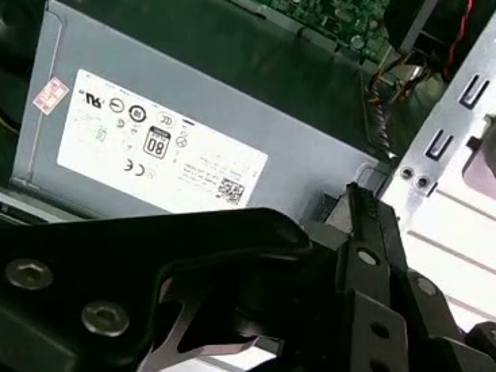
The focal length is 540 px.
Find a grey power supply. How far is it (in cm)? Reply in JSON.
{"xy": [172, 102], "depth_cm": 20.4}
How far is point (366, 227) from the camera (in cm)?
14.2
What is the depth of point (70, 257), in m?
0.082
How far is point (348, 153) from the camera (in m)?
0.212
